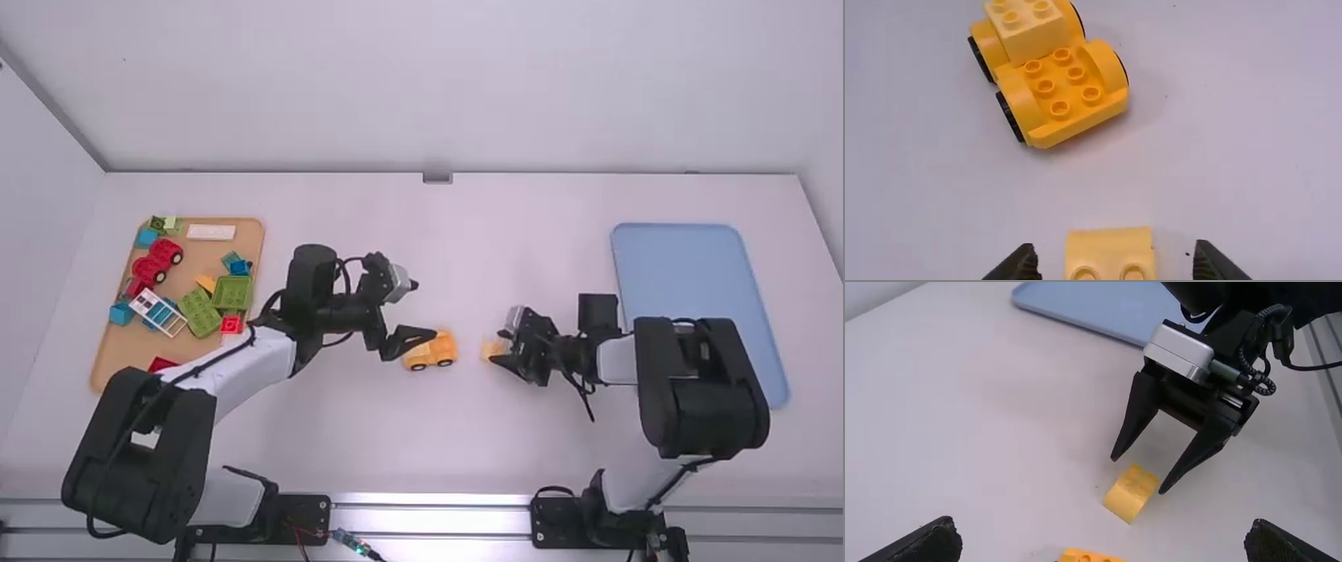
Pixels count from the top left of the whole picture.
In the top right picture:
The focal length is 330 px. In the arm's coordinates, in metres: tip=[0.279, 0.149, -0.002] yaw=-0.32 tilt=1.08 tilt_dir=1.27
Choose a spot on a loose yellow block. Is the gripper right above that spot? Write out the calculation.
Loose yellow block: at (1111, 258)
Spot straight below the gripper: (1117, 272)
Gap right in the picture ≈ -0.003 m
Gap up in the picture ≈ 0.004 m
Picture right, in the arm's axes = (cos(yaw), sin(yaw)) = (cos(-0.32), sin(-0.32)) = (0.949, -0.315)
Picture up, in the arm's axes = (-sin(yaw), cos(yaw)) = (0.315, 0.949)
Move = gap right · picture right + gap up · picture up = -0.003 · (0.949, -0.315) + 0.004 · (0.315, 0.949) = (-0.002, 0.005) m
Target = tip + move = (0.279, 0.149) + (-0.002, 0.005) = (0.277, 0.154) m
Distance to move = √((-0.002)² + 0.005²) = 0.005 m
Lined up (within 0.02 m)? 0.005 < 0.02, so yes
